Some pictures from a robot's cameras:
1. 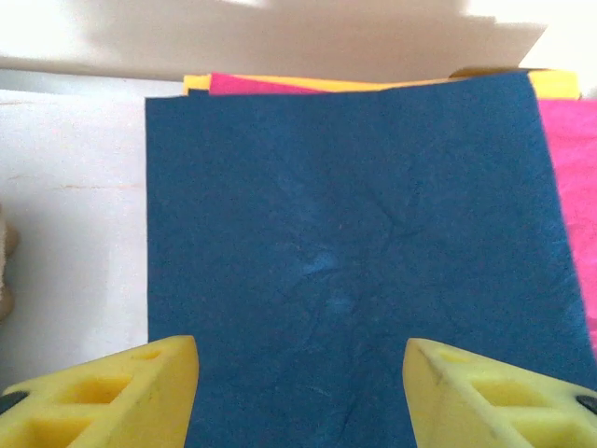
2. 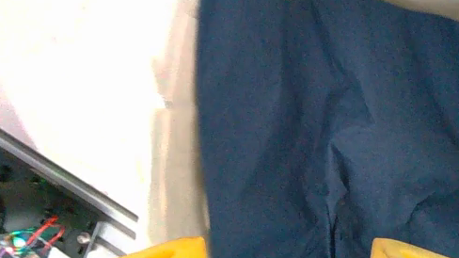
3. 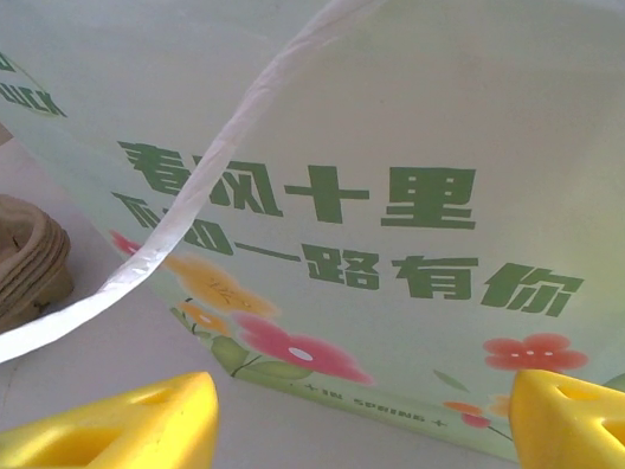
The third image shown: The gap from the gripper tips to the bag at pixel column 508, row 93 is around 6 cm.
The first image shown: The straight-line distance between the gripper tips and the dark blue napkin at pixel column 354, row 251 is 8 cm.
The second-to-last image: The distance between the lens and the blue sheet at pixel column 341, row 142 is 18 cm.
